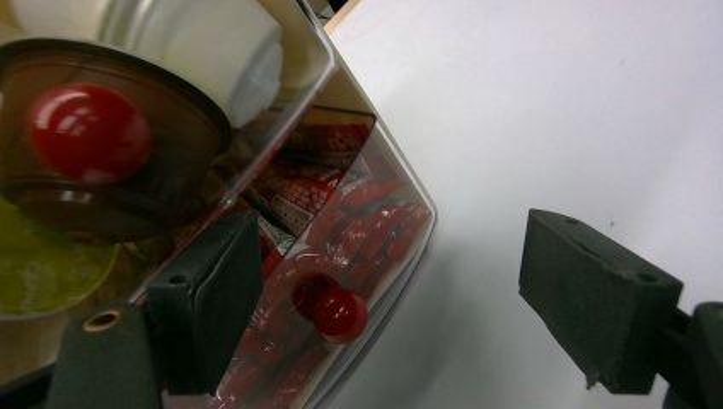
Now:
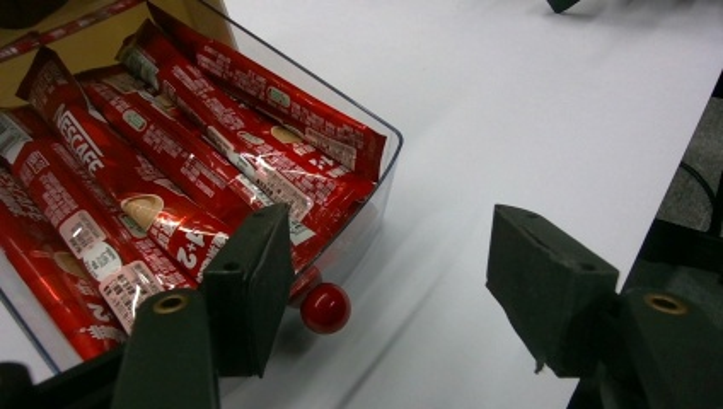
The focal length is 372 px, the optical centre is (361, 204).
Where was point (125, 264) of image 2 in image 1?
out of view
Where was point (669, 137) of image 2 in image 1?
out of view
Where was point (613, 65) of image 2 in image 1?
out of view
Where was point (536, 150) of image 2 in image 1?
out of view
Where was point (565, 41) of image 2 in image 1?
out of view
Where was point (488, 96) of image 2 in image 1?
out of view
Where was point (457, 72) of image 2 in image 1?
[683, 49]
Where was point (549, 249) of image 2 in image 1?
on the gripper
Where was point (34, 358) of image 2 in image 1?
out of view
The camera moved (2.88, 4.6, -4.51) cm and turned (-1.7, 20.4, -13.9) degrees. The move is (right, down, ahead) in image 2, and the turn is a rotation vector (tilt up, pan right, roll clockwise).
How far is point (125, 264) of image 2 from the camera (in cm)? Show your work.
Match in image 1: out of view, so can't triangulate
Estimated depth ~ 11.5 cm
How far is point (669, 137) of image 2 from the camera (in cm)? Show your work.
Match in image 1: out of view, so can't triangulate
Estimated depth ~ 20.8 cm
